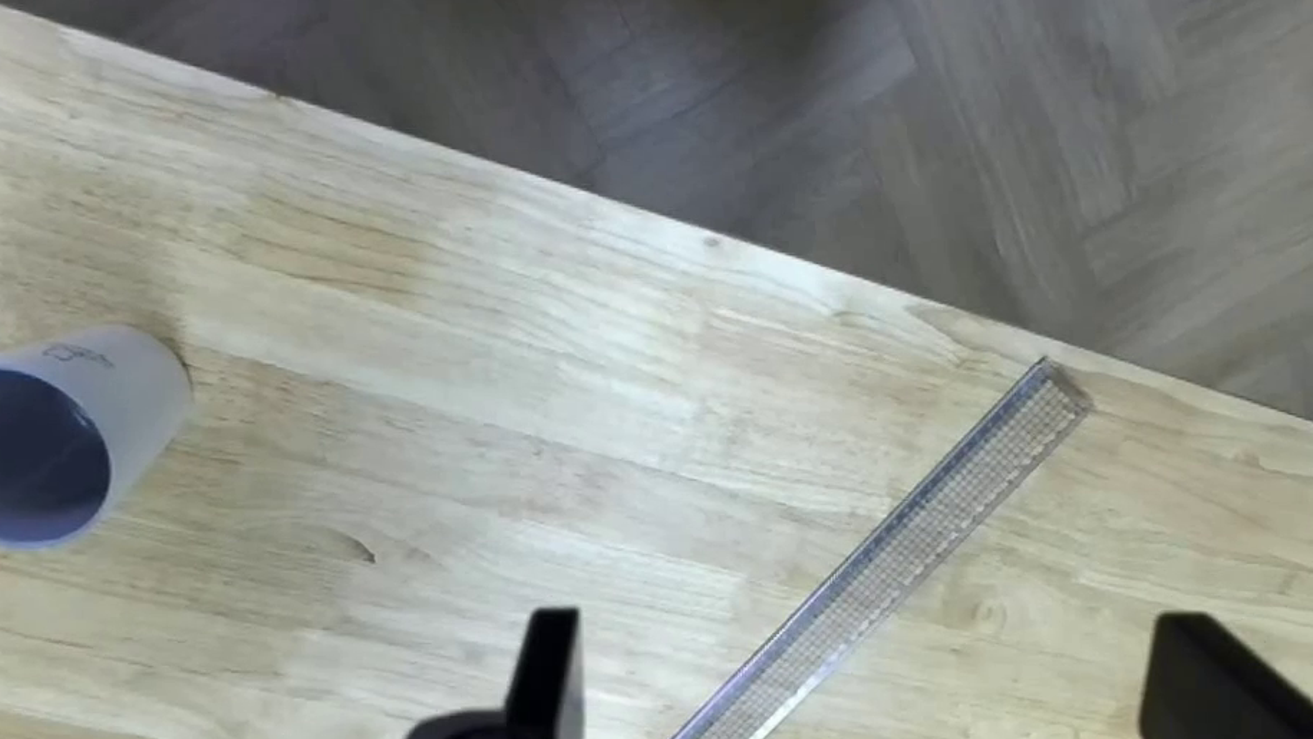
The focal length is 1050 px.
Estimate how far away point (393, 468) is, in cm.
60.4
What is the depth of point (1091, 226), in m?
1.281
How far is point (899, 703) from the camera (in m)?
0.698
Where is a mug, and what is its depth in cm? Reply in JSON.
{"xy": [45, 421], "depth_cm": 54.5}
